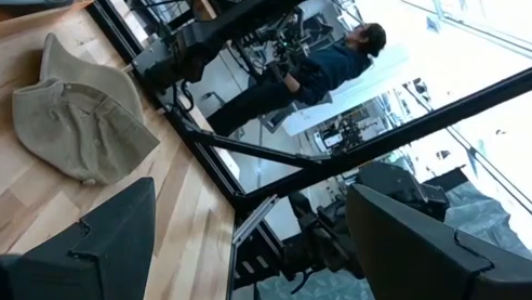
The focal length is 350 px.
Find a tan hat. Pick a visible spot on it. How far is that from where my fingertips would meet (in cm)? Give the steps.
Where the fingertips would meet: at (270, 202), depth ≈ 11.0 cm
Tan hat: at (80, 128), depth ≈ 46.7 cm
Forward = object depth - fingertip depth = 46.7 - 11.0 = 35.7 cm
Right of the fingertips ≈ -22.1 cm
Down from the fingertips ≈ -3.6 cm
Total distance = √(forward² + right² + down²) = √(35.7² + (-22.1)² + (-3.6)²) = 42.1 cm
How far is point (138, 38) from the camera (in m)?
0.78
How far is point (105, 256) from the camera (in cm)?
6.1
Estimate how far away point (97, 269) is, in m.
0.06
